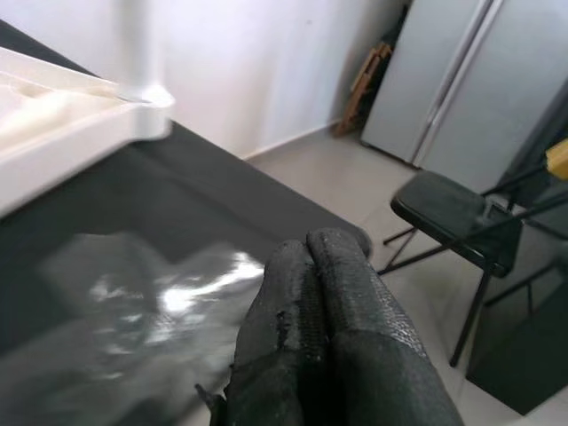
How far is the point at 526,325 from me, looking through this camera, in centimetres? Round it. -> 96 cm
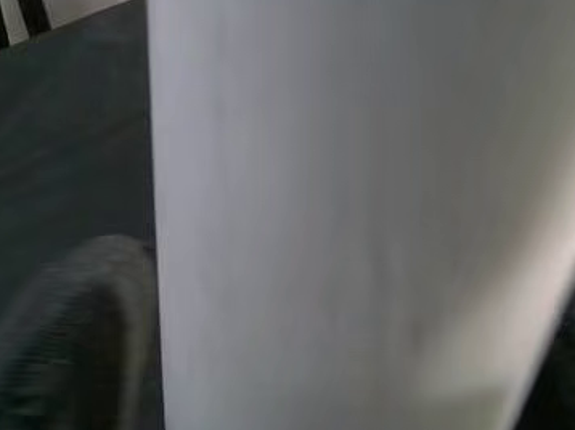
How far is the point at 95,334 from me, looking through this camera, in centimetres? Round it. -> 7 cm
